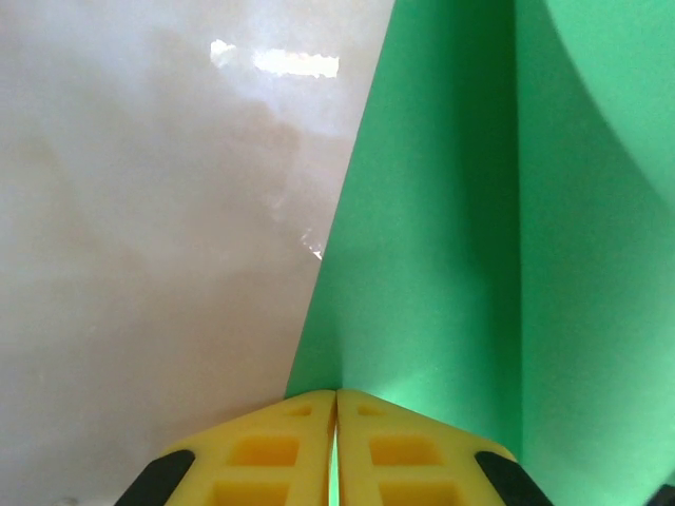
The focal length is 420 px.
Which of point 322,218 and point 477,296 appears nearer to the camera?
point 322,218

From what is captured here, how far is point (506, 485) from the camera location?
2.18 inches

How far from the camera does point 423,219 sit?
80 millimetres

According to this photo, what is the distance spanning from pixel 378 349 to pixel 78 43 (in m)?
0.071

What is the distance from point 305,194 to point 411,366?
1.92 inches

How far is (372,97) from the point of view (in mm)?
65

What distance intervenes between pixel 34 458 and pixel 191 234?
0.148 ft

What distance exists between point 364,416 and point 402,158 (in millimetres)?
47

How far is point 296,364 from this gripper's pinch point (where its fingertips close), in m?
0.019

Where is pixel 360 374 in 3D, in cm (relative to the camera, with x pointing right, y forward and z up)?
(0.6, 8.9, -2.5)

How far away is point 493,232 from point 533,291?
2.5 cm

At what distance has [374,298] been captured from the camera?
82mm

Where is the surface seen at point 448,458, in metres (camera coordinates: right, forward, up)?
(0.018, 0.062, -0.030)

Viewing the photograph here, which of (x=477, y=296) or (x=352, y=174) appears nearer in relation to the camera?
(x=352, y=174)

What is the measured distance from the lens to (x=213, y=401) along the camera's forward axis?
3.07 inches

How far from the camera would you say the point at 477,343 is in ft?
0.331

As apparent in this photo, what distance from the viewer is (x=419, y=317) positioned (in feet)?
0.292

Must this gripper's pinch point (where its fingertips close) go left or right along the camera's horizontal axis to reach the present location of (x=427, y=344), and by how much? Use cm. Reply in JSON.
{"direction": "right", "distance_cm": 2.1}

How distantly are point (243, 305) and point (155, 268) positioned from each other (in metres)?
0.016

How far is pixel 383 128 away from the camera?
0.223 feet

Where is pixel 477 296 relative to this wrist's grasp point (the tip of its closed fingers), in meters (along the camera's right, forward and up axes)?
(0.033, 0.002, 0.025)

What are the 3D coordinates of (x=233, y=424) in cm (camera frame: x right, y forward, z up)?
(-1.7, 7.3, -3.0)

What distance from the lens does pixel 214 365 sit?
74 millimetres
